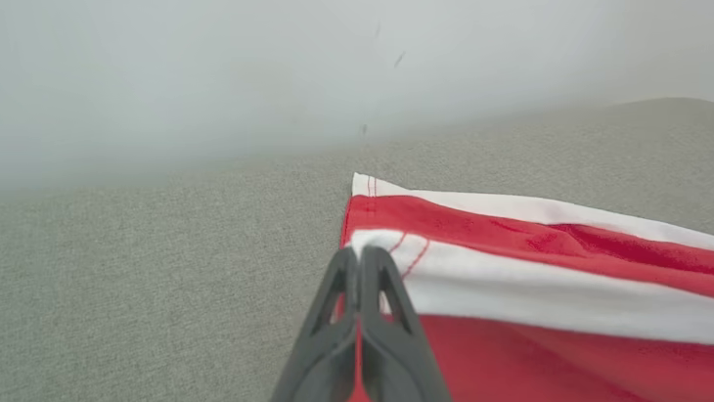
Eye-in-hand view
Which has the larger distance to the camera, point (555,55) or point (231,161)?
point (555,55)
Give me the range from the camera to point (146,136).
46.6 cm
Is point (309,78) less than 20 cm out from the lens? Answer yes or no.
no
Point (241,95) — depth?
47.9 cm
depth from camera for point (133,328)
24.4 cm
What's the camera depth reading for point (221,389)?
22.6 cm
